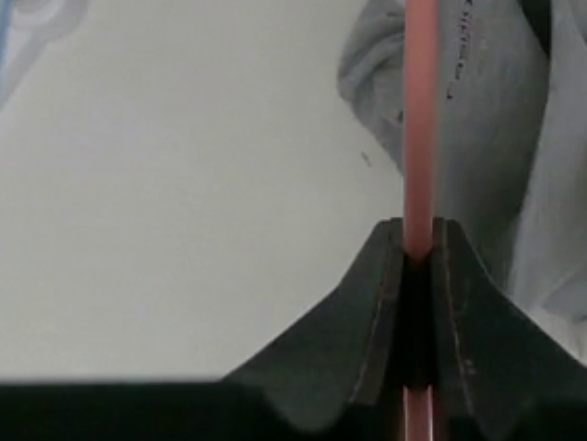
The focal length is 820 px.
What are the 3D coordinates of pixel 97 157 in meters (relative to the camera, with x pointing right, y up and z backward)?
(-0.141, 0.047, -0.621)

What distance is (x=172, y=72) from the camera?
2.025ft

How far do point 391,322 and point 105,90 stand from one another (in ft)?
1.84

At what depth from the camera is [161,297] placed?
593 millimetres

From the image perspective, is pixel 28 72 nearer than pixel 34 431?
No

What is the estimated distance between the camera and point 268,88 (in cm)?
59.6

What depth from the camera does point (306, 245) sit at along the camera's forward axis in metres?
0.57

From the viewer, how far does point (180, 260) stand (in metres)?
0.59

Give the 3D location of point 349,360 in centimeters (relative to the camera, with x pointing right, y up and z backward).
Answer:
(0.6, -1.4, -8.6)

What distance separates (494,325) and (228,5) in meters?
0.55

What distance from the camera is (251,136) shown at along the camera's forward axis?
0.59 metres

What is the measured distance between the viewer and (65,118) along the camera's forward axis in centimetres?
63.3

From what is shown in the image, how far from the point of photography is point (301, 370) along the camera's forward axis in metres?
0.08

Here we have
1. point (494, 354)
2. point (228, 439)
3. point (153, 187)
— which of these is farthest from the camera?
point (153, 187)

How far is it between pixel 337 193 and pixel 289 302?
0.266 feet

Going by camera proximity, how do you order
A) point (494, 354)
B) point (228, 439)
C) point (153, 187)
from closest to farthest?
point (228, 439)
point (494, 354)
point (153, 187)

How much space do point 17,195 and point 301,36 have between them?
0.24 meters

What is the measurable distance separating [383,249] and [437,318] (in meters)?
0.03

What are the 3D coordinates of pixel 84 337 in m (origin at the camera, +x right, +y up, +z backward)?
(-0.142, -0.079, -0.603)

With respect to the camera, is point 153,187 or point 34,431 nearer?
point 34,431

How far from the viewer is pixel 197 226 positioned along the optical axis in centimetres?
59.4

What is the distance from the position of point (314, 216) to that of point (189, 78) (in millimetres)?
142
